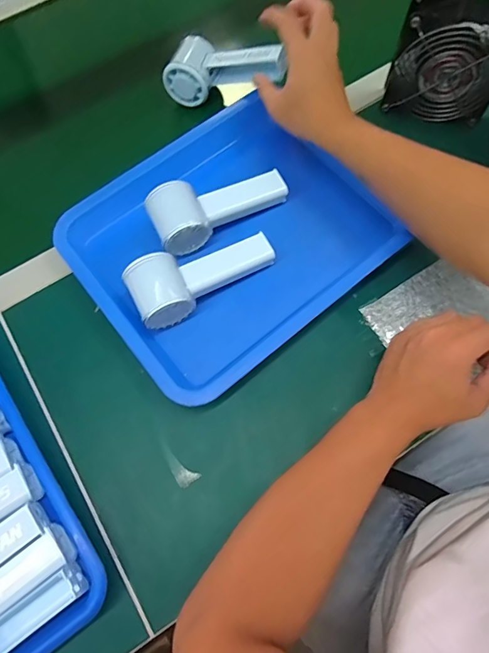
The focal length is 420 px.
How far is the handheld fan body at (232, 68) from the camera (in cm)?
50.5
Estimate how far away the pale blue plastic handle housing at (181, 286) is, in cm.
42.7
